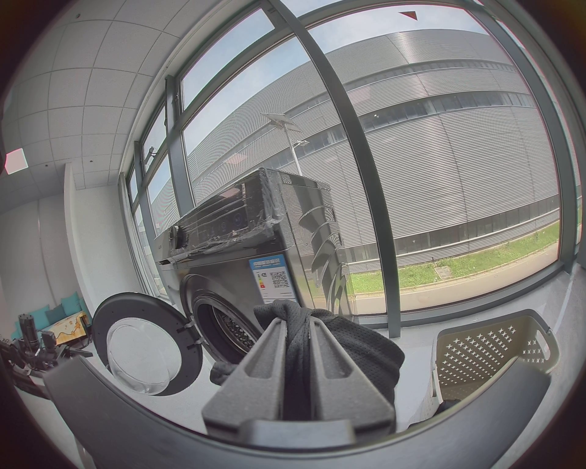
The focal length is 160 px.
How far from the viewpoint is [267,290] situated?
0.823 feet

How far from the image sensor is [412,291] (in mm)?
724

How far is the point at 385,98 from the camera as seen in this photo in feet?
1.821

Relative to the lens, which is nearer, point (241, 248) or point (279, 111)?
point (241, 248)

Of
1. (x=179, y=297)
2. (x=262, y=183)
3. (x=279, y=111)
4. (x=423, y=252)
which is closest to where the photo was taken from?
(x=262, y=183)

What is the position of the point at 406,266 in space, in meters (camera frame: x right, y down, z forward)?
(0.597, 0.172, 0.721)

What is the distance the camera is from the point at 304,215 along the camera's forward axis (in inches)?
11.86

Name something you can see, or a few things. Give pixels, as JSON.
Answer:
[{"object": "cream laundry basket", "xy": [489, 354]}, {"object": "garment", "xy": [359, 351]}]

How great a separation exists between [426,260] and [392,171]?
19.29 inches

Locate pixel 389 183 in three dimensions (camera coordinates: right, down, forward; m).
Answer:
(0.468, -0.241, 0.675)

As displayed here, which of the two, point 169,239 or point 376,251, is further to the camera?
point 376,251

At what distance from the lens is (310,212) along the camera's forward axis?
33.0 cm

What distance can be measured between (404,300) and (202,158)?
184.8 cm

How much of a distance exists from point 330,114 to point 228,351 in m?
1.184

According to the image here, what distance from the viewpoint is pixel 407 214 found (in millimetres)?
668

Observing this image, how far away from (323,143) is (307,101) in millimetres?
287

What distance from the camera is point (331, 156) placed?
75.9 cm

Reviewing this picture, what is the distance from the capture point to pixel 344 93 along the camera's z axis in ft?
1.761
